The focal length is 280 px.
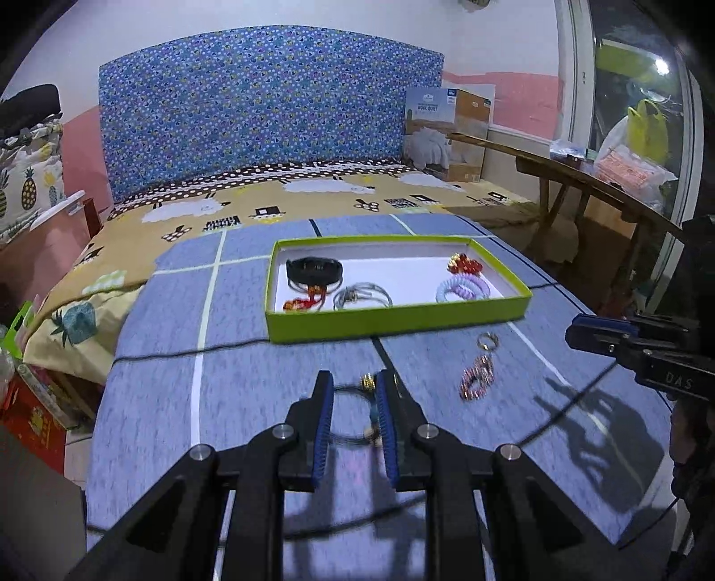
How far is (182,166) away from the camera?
1.039 meters

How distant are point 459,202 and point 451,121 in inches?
21.15

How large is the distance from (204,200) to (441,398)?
99.8cm

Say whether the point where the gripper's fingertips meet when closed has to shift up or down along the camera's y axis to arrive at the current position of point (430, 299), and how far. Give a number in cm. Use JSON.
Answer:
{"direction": "up", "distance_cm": 4.3}

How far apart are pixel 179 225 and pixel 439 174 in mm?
1219

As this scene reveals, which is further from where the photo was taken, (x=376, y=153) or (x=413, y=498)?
(x=376, y=153)

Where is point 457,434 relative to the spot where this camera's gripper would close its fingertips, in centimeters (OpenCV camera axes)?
(7.2, 5.4, 3.7)

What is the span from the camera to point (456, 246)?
0.376 metres

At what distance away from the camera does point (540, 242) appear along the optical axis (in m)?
0.799

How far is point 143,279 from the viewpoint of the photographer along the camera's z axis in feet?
1.366

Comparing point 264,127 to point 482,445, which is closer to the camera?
point 482,445

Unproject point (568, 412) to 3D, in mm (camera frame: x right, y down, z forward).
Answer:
(187, 92, 173)

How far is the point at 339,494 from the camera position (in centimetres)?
13.4

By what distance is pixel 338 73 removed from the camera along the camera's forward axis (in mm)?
1051

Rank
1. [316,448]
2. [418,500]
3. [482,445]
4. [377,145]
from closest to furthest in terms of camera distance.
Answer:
[316,448] < [418,500] < [482,445] < [377,145]

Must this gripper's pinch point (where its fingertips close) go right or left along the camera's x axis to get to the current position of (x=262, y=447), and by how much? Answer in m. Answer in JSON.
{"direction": "left", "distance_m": 0.026}

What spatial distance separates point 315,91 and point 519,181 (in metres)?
1.161

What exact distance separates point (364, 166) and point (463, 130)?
56.2 cm

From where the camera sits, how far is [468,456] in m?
0.067

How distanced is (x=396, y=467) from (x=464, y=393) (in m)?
0.151

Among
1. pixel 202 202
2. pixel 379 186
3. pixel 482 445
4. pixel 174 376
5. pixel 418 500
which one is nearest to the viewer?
pixel 418 500

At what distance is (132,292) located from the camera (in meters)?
0.410

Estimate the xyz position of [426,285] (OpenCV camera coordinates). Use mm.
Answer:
(87, -26, 320)

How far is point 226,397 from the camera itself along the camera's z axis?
182 mm

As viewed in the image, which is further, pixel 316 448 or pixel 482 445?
pixel 482 445

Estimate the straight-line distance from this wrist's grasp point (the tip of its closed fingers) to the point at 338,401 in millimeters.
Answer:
69

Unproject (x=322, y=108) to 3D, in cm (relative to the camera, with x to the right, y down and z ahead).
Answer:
(-16.0, -103.7, 115.7)
